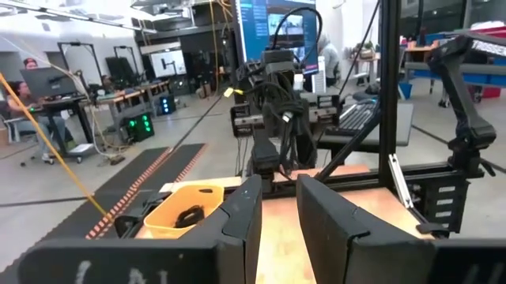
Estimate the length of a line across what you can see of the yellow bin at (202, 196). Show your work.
Physical span ≈ 21.3 cm
Edge pixels: (151, 234), (215, 185)
Apparent span = √((215 - 151)² + (234 - 185)²) = 81 px
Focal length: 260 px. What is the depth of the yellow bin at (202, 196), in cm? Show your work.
Depth = focal length · physical span / apparent span = 260 · 21.3 / 81 = 68.4 cm
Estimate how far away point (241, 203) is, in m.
0.077
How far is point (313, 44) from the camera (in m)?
1.452
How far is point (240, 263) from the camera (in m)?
0.056
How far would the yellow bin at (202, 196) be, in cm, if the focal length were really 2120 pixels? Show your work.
Depth = focal length · physical span / apparent span = 2120 · 21.3 / 81 = 557.5 cm
